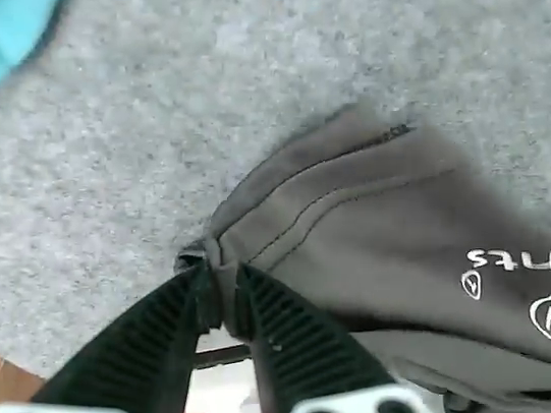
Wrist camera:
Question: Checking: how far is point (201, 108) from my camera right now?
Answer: 148 millimetres.

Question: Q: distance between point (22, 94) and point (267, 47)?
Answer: 76 millimetres.

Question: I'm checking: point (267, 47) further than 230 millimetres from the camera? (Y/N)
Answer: N.

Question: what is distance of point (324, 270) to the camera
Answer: 177 millimetres.

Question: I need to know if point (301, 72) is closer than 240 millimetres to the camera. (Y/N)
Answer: Y.

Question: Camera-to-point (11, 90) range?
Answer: 136 millimetres.

